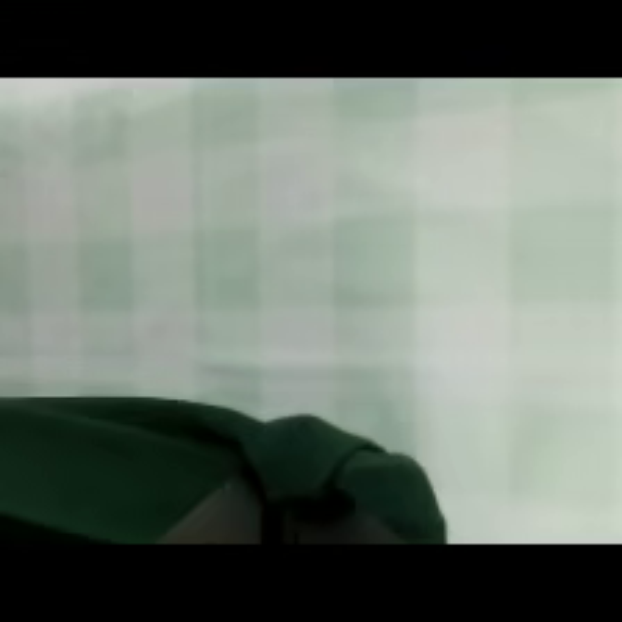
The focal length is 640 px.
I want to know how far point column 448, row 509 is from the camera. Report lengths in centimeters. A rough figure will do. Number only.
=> 30
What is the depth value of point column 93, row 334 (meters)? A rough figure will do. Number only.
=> 0.38
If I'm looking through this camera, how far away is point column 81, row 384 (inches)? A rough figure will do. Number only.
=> 15
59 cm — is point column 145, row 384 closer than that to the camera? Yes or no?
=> yes
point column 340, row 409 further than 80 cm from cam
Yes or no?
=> no
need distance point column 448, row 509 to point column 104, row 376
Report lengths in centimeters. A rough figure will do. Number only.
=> 21
